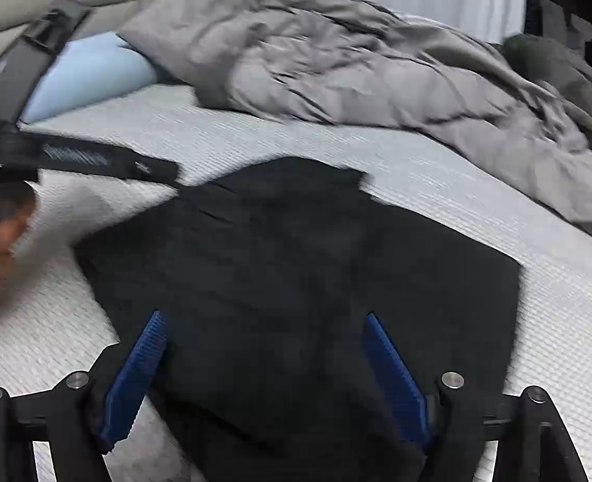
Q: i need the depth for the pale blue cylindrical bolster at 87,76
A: approx. 54.9 centimeters
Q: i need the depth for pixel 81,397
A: approx. 5.8 centimeters
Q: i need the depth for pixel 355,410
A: approx. 15.1 centimeters
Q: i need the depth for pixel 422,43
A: approx. 55.1 centimeters
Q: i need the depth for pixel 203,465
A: approx. 12.5 centimeters
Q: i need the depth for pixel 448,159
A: approx. 46.5 centimeters
